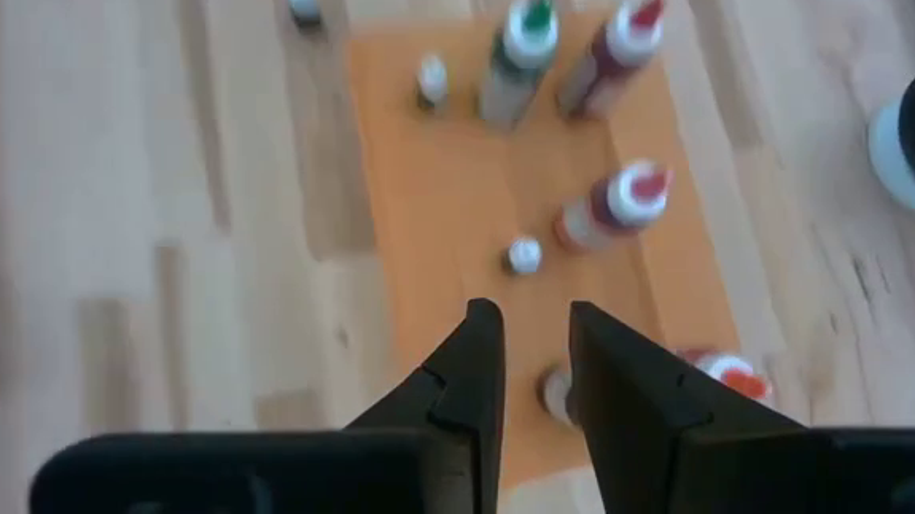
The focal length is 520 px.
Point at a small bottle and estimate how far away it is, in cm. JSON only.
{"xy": [621, 206], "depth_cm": 26.2}
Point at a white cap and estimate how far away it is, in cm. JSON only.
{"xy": [433, 69], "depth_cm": 31.2}
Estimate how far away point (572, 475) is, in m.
0.324
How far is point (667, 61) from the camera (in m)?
0.395
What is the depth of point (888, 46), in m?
0.435
